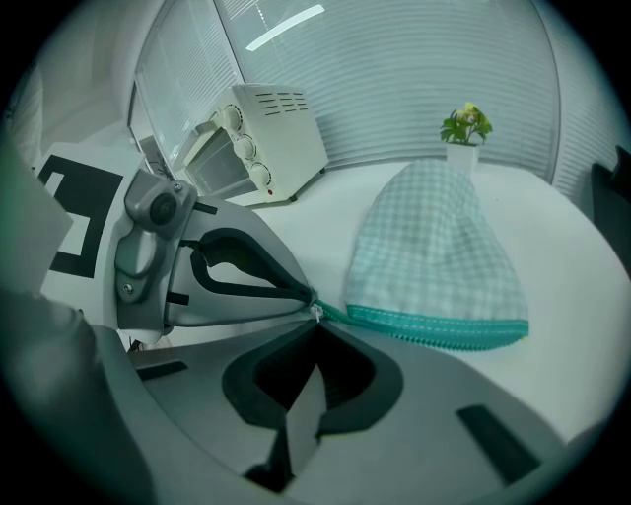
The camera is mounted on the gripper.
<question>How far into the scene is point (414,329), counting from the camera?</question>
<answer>Somewhere near 73mm.</answer>
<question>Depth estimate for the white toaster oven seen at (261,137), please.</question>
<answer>Roughly 225mm from the viewpoint.</answer>
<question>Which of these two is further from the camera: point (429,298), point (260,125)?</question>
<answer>Point (260,125), by depth.</answer>
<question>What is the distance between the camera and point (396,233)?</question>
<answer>The depth is 137mm.</answer>
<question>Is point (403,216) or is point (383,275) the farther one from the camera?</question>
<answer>Point (403,216) is the more distant one.</answer>
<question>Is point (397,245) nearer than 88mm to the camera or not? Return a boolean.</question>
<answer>False</answer>
